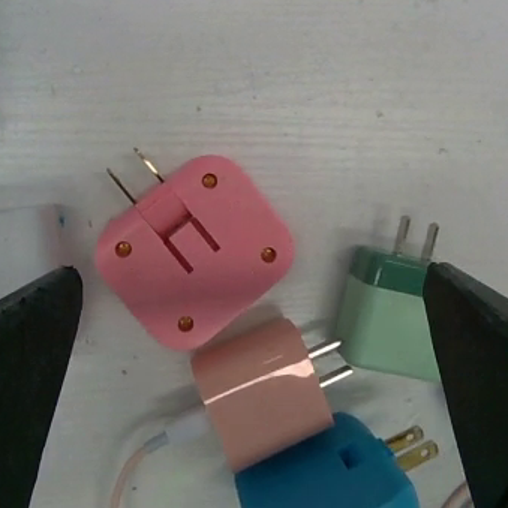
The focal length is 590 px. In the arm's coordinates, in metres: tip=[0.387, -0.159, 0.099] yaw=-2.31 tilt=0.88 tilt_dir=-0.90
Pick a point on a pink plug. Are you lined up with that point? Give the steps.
Pink plug: pixel (203, 246)
Going straight down, the gripper lands at: (226, 247)
Gap right in the image: about -0.009 m
Gap up in the image: about 0.001 m
Image right, in the arm's axes = (cos(yaw), sin(yaw)) = (cos(-2.31), sin(-2.31)) = (-0.674, -0.739)
Image up, in the arm's axes = (-sin(yaw), cos(yaw)) = (0.739, -0.674)
Move = gap right * image right + gap up * image up = -0.009 * (-0.674, -0.739) + 0.001 * (0.739, -0.674) = (0.007, 0.006) m
New position = tip + move = (0.387, -0.159) + (0.007, 0.006) = (0.394, -0.153) m
Length of the move = sqrt(0.007^2 + 0.006^2) = 0.009 m
Lined up (within 0.02 m)? 0.009 < 0.02, so yes
